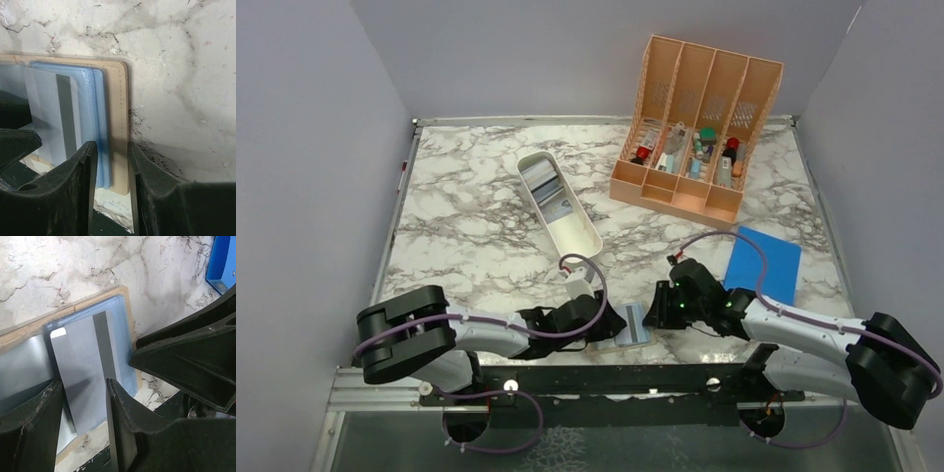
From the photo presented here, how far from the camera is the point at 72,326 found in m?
0.140

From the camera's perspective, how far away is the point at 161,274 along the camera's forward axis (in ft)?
0.733

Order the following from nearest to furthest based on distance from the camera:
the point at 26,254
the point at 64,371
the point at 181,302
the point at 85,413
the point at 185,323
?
the point at 26,254, the point at 64,371, the point at 85,413, the point at 185,323, the point at 181,302

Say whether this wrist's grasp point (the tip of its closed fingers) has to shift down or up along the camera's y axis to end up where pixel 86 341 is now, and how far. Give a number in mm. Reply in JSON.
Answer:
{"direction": "up", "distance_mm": 29}

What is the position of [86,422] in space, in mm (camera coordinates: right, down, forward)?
(-25, 54, 165)

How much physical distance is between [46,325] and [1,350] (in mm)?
32

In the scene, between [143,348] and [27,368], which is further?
[143,348]

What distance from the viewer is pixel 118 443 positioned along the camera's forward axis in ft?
0.283

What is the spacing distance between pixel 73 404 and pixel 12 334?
65mm

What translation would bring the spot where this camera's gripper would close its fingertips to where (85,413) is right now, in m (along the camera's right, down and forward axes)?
(-0.002, 0.025, 0.015)

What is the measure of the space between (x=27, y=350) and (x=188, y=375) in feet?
0.387

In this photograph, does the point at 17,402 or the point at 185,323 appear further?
the point at 185,323

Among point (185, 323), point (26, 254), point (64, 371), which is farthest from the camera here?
point (185, 323)

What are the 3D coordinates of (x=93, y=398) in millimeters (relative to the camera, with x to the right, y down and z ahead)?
(-19, 35, 165)

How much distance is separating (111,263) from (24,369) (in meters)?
0.106

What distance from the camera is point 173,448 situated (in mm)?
40

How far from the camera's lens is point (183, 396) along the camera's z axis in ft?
1.043

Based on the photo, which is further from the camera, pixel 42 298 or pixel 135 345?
pixel 135 345

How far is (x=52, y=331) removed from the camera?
13.1 centimetres

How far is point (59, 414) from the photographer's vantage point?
12.3cm

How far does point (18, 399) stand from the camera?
12.7cm

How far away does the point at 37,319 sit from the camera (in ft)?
0.427

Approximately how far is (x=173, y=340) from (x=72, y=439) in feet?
0.360

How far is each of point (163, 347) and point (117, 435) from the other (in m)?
0.091

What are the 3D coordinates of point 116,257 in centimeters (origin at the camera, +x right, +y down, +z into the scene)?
(-0.2, -7.8, 17.2)

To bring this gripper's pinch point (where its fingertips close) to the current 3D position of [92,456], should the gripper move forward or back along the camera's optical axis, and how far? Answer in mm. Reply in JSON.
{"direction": "forward", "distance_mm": 45}

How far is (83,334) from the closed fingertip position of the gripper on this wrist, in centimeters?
3.4
